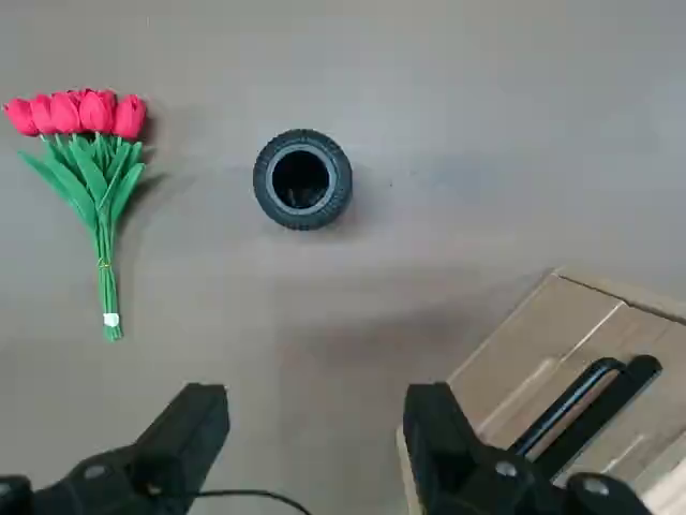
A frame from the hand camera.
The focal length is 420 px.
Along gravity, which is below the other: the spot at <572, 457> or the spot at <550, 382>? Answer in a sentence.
Of the spot at <572, 457> and the spot at <550, 382>, the spot at <550, 382> is lower.
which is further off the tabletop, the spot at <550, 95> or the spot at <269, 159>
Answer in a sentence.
The one that's higher is the spot at <269, 159>.
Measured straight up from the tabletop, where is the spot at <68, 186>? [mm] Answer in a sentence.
Measured up from the tabletop, the spot at <68, 186> is at 74 millimetres.
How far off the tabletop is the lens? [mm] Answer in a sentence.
The camera is 578 millimetres above the tabletop.
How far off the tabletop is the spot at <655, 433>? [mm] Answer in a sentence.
Relative to the tabletop, the height of the spot at <655, 433> is 296 millimetres.
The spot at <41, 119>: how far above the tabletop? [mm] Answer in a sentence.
The spot at <41, 119> is 74 millimetres above the tabletop.
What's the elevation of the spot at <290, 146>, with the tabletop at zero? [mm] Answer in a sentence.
Measured up from the tabletop, the spot at <290, 146> is at 197 millimetres.
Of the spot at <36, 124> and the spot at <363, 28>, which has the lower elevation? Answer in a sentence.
The one that's lower is the spot at <363, 28>.
